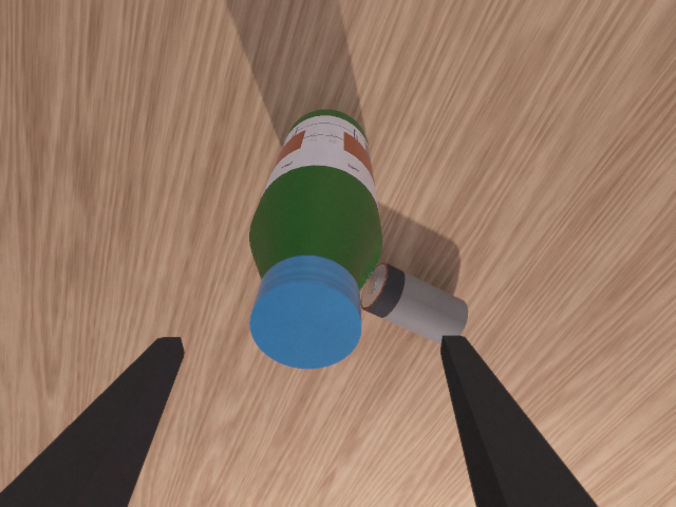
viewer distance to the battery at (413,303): 26 cm
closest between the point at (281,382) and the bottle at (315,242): The bottle at (315,242)
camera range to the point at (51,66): 22 cm
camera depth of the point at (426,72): 22 cm
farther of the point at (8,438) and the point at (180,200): The point at (8,438)
